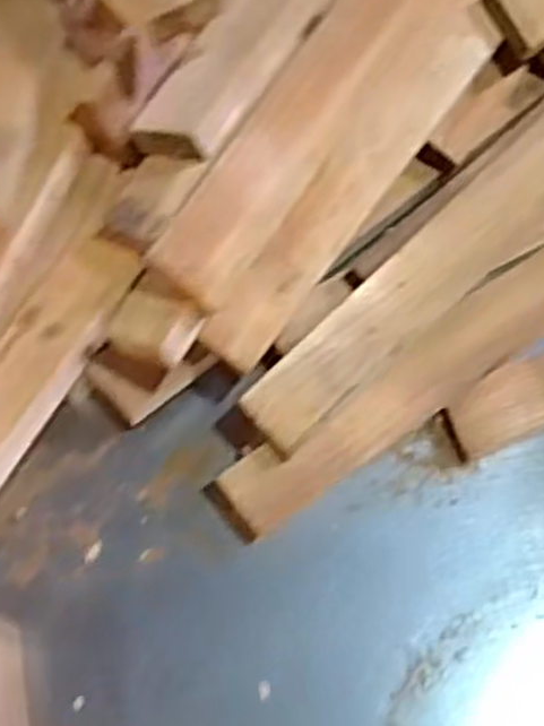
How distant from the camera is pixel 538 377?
641mm

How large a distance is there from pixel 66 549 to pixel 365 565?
206mm

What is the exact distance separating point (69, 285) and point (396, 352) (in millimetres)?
211

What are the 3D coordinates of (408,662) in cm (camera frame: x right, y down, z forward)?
(9.4, 20.5, 58.8)

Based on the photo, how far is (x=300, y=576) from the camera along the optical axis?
0.608 meters

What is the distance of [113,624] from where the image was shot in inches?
23.31

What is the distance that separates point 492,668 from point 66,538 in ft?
1.006

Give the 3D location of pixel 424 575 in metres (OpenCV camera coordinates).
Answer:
(0.107, 0.148, 0.610)

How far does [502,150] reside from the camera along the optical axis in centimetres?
65.1

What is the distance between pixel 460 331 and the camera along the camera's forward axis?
1.999 feet

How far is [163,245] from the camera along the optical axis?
0.551m

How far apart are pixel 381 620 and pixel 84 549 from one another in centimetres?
21.0

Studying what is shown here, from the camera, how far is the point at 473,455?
24.83 inches

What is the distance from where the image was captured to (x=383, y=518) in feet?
2.045

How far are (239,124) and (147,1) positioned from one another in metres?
0.079

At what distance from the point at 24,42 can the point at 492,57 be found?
0.314m

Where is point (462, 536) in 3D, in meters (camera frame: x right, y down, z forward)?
(0.134, 0.122, 0.616)

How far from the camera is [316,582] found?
607 mm
